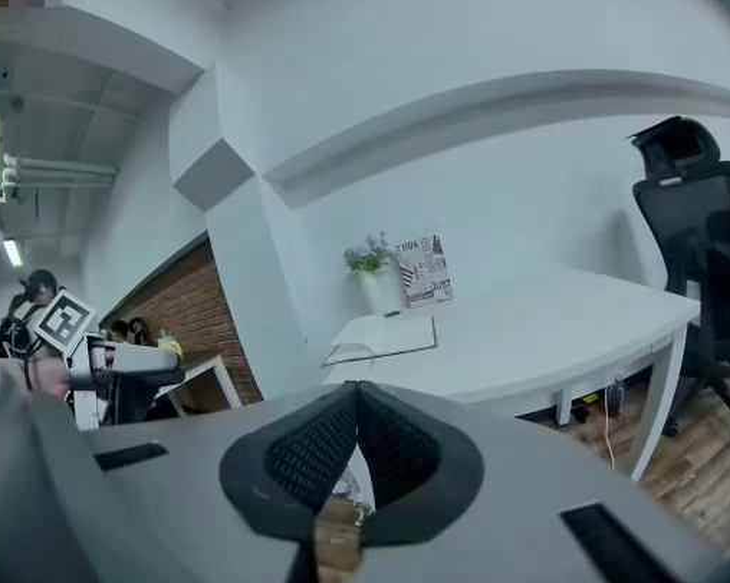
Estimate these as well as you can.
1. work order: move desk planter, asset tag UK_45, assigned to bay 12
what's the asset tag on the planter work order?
it's UK_45
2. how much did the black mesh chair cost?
i can't tell the chair's price from a photo.
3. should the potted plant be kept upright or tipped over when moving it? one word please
upright
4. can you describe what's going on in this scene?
it's an office-like room with pale walls, a white desk and a black mesh chair on a wood-look floor. the desk has a few things on it, including a plant in a white pot, and there are people off to the left near a brick-patterned wall. a dark gripper fills the bottom of the view.
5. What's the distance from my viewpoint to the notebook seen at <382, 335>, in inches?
24.9 in
